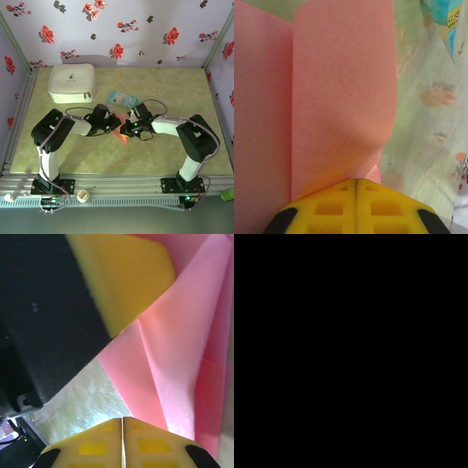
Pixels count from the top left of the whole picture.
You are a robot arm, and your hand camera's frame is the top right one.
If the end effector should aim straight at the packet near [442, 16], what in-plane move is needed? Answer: 4.9 cm right and 6.9 cm up
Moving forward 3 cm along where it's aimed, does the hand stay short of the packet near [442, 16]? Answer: Yes
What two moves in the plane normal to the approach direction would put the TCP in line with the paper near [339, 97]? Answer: 0.6 cm left and 4.4 cm up
